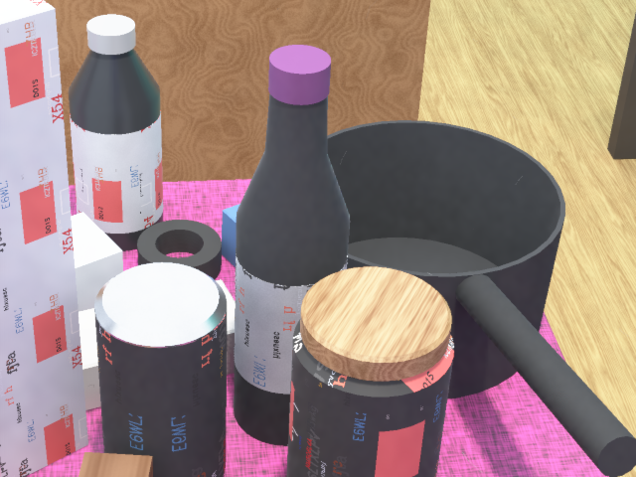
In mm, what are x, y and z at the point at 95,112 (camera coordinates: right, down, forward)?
(-140, -79, 820)

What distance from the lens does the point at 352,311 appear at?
61.3cm

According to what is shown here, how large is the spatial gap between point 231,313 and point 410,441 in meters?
0.19

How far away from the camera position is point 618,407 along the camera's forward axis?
2009 mm

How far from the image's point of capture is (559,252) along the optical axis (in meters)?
2.34

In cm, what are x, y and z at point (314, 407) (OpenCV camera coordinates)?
(-0.2, 8.0, 61.5)

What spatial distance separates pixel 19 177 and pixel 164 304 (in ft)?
0.31

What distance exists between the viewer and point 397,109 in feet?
4.08

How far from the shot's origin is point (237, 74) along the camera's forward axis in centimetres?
119.6

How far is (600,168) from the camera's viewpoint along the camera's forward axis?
8.457 feet

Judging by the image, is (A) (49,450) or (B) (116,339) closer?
(B) (116,339)

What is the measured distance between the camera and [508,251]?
868 millimetres

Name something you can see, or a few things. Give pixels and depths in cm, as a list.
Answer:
- can (164, 368): 63.2 cm
- bottle (284, 238): 65.7 cm

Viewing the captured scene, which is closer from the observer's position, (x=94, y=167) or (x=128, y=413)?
(x=128, y=413)

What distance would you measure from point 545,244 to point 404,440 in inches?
7.24

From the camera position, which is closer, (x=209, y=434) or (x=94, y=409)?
(x=209, y=434)

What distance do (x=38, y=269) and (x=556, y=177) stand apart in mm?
1999

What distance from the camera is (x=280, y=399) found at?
28.27 inches
